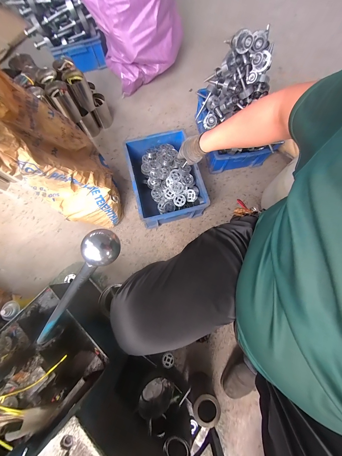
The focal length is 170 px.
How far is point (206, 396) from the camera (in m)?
0.565
